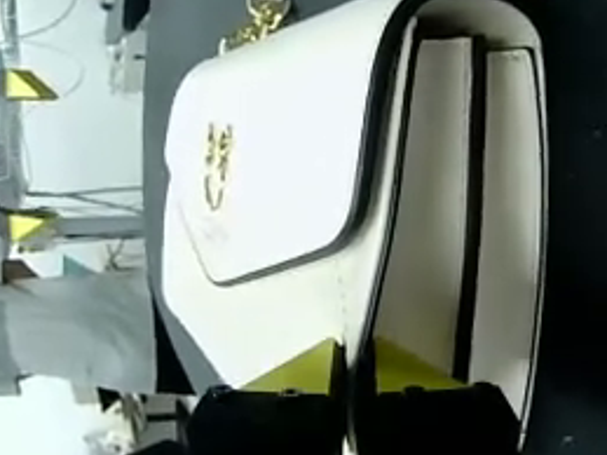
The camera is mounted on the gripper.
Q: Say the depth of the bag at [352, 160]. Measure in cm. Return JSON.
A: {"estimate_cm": 9.7}
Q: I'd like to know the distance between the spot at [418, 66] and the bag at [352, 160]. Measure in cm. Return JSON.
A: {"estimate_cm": 2.6}
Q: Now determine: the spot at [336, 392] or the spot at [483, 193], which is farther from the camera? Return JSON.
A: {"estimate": "spot at [483, 193]"}
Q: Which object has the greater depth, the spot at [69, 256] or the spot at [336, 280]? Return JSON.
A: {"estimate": "spot at [69, 256]"}
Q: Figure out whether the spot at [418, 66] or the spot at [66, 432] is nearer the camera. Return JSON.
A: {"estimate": "spot at [418, 66]"}
